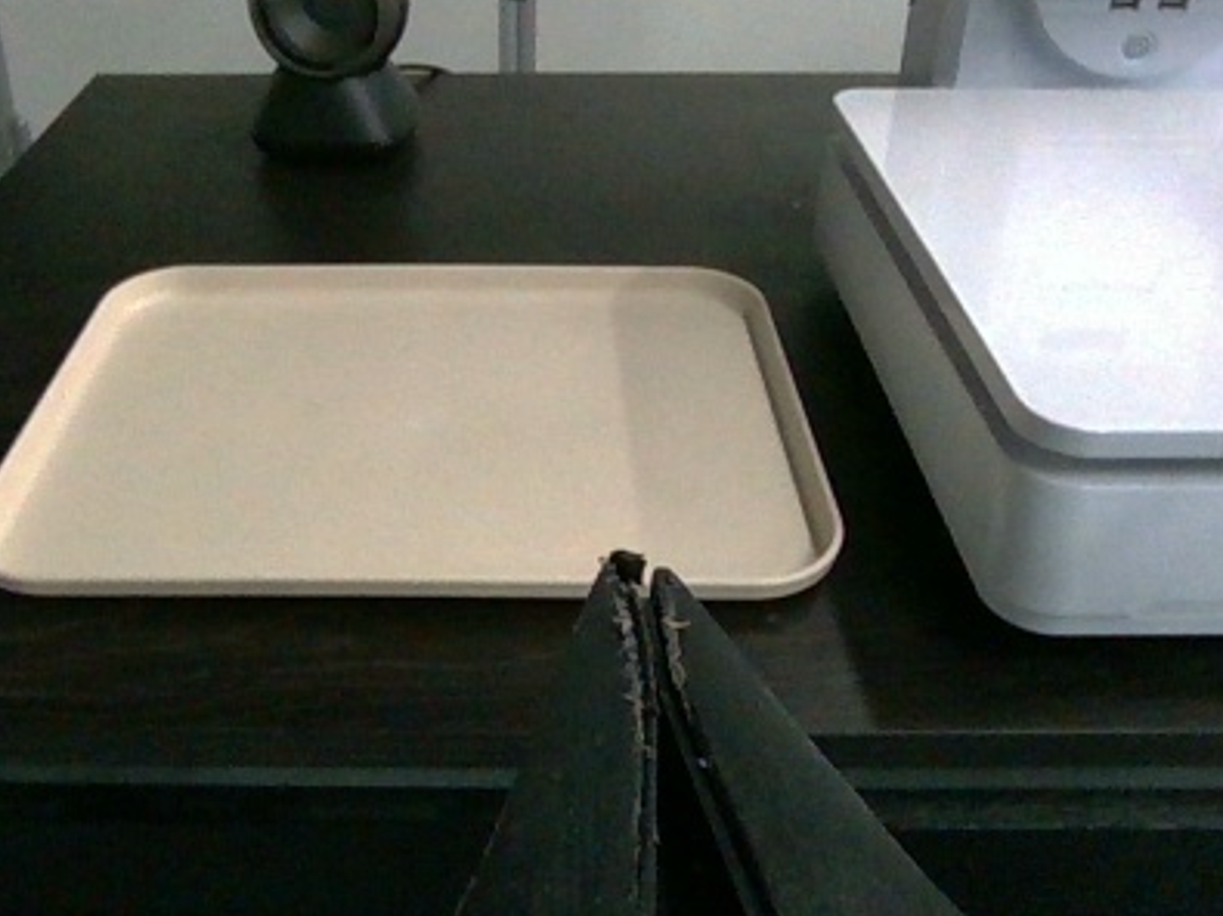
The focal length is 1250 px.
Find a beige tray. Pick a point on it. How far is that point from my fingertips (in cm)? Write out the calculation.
Where the fingertips would meet: pixel (631, 606), depth ≈ 10.0 cm
Beige tray: pixel (339, 425), depth ≈ 50.2 cm
Ahead = object depth - fingertip depth = 50.2 - 10.0 = 40.2 cm
Right of the fingertips ≈ -8.3 cm
Down from the fingertips ≈ 1.8 cm
Straight-line distance = √(ahead² + right² + down²) = √(40.2² + (-8.3)² + 1.8²) = 41.1 cm
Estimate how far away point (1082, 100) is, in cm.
57.6
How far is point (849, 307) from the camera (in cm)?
54.1
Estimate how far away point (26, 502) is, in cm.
45.6
